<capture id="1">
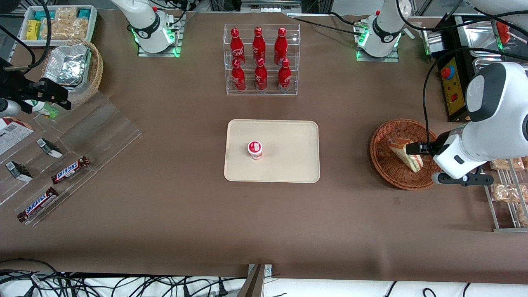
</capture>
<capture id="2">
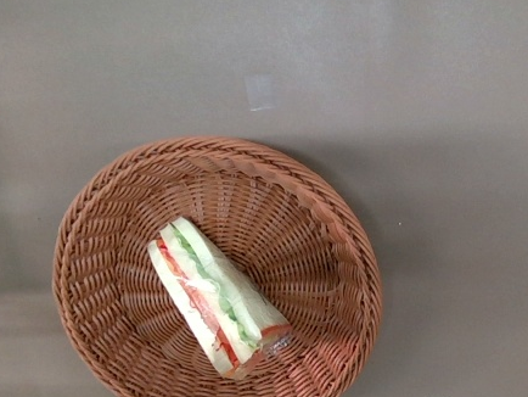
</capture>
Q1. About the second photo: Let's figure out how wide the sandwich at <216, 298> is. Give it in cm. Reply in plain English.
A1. Best guess: 6.2 cm.

